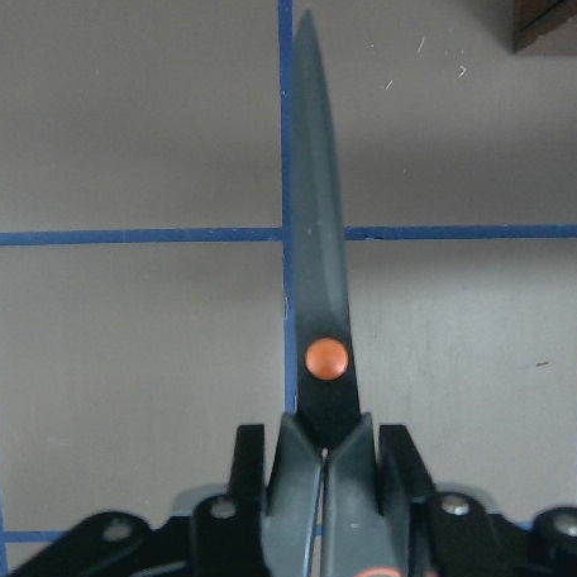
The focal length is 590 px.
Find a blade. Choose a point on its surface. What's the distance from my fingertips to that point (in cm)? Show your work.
Where the fingertips would meet: pixel (320, 504), depth ≈ 16.0 cm
Blade: pixel (327, 403), depth ≈ 13.9 cm
Ahead = object depth - fingertip depth = 13.9 - 16.0 = -2.1 cm
Right of the fingertips ≈ 0.0 cm
Down from the fingertips ≈ -3.2 cm
Straight-line distance = sqrt(ahead^2 + right^2 + down^2) = sqrt((-2.1)^2 + 0.0^2 + (-3.2)^2) = 3.8 cm
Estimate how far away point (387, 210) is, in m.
0.435
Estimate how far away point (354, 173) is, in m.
0.431
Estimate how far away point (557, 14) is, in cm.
34.1
